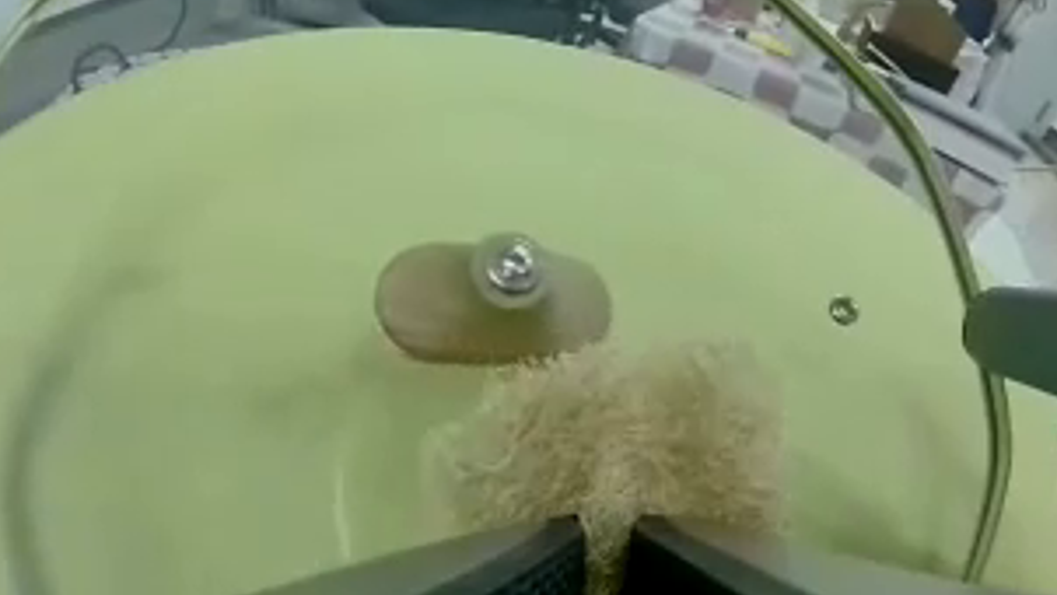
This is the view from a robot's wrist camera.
1. Before I go further, how long is the small brown knob, in millimeters? No need to be exact.
71 mm.
2. Please report the distance between the lens and the small brown knob. I need it in millimeters. No need to be exact.
139 mm.
